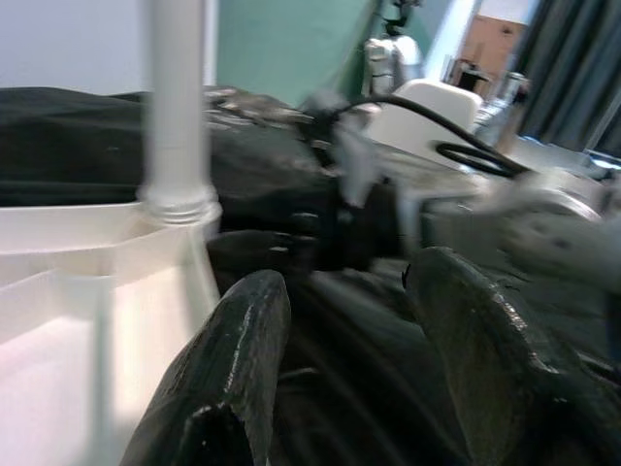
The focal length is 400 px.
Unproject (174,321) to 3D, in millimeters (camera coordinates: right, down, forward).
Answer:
(-78, 50, 218)

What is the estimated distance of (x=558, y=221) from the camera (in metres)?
0.202

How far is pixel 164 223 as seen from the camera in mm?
244

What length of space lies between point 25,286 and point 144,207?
0.077 metres

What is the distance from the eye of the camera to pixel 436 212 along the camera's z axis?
0.238m

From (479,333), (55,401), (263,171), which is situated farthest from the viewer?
(263,171)

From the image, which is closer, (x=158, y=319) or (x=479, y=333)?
(x=479, y=333)

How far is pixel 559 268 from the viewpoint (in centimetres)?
20.2

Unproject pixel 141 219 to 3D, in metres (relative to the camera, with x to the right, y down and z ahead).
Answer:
(-0.110, -0.008, 0.250)

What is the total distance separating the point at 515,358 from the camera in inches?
2.42

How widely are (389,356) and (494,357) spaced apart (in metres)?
0.174

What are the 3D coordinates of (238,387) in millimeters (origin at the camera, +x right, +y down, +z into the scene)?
(-12, 24, 60)

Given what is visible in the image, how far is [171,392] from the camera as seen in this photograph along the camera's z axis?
61 mm

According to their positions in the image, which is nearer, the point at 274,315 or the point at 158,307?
the point at 274,315

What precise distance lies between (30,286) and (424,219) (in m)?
0.218

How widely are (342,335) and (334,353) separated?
0.048 ft

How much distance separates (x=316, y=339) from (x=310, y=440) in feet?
0.193

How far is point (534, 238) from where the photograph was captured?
0.207 m

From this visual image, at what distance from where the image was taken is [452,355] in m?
0.082

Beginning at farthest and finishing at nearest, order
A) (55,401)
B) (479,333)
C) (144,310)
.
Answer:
(144,310) > (55,401) > (479,333)

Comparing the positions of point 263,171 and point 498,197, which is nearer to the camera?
point 498,197

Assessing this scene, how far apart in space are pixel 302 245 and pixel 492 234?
0.115m

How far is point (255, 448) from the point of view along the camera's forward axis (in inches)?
2.49
